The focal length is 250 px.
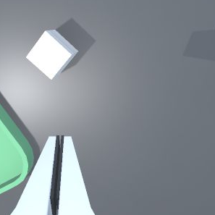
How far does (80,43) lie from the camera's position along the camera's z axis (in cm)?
24.0

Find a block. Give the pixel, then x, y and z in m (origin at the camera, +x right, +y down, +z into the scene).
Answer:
(51, 53), at (-0.049, -0.047, 0.216)

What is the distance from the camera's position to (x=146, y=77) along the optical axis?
0.803 ft

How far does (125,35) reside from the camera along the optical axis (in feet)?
0.769

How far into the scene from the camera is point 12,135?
0.261m

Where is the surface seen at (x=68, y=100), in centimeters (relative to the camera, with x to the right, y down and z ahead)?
(-4.1, -0.8, 26.0)

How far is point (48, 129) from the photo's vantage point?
0.898 feet

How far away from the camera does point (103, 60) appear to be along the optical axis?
244 millimetres

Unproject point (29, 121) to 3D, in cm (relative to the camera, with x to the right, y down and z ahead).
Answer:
(-8.8, 1.6, 27.3)

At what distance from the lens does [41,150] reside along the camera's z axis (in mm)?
283

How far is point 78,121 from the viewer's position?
267mm
